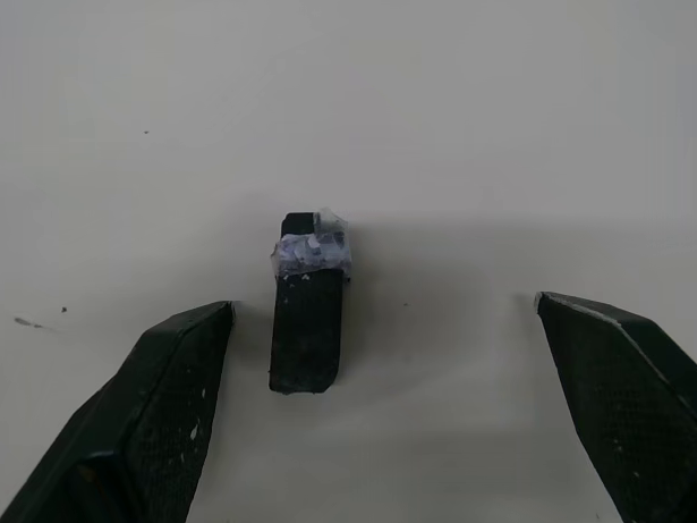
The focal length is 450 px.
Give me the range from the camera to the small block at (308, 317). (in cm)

9.0 cm, roughly.

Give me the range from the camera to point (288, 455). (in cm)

9.5 cm, roughly.

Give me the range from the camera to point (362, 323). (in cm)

10.4 cm, roughly.

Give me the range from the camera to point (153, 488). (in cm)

6.3 cm, roughly.

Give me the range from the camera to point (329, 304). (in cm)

9.1 cm, roughly.

